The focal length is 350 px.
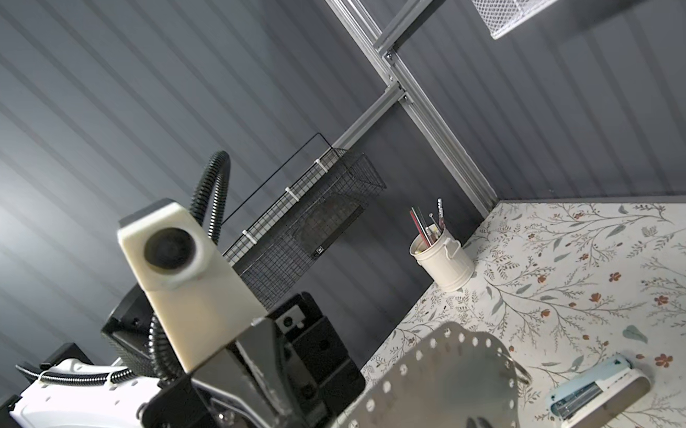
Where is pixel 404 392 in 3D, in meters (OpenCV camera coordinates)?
(0.022, 0.060, 0.121)

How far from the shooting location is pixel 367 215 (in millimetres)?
858

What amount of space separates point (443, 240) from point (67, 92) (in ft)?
2.446

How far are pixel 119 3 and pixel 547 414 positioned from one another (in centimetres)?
95.2

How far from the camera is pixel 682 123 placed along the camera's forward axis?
1.425ft

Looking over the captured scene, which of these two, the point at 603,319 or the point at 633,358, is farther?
the point at 603,319

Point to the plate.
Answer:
(442,396)

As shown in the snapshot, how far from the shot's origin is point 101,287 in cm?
72.6

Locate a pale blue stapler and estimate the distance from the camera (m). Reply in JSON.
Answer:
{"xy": [600, 401], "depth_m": 0.338}

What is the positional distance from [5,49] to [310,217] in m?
0.577

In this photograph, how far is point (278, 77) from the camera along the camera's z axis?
0.804 m

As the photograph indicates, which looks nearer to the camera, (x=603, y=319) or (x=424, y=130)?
(x=603, y=319)

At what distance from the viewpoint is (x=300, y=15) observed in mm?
814

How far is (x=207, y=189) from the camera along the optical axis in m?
0.238

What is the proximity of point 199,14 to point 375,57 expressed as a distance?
14.60 inches

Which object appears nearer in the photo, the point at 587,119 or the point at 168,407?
the point at 168,407

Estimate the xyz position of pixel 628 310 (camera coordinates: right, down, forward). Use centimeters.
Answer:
(37.4, 11.9, 41.3)

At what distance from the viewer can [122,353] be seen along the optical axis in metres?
0.273

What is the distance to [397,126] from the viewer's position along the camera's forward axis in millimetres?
878
